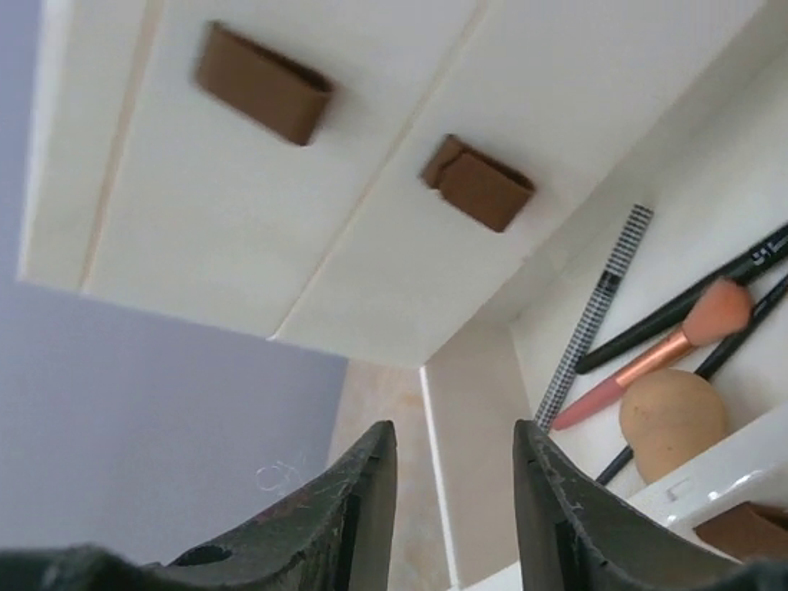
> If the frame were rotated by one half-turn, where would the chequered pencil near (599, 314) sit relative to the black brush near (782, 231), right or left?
Right.
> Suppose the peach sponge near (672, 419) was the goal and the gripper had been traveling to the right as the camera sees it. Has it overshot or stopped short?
Stopped short.
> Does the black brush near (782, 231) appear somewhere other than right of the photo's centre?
No.
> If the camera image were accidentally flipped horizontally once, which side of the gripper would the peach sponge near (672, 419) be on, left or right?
Left.
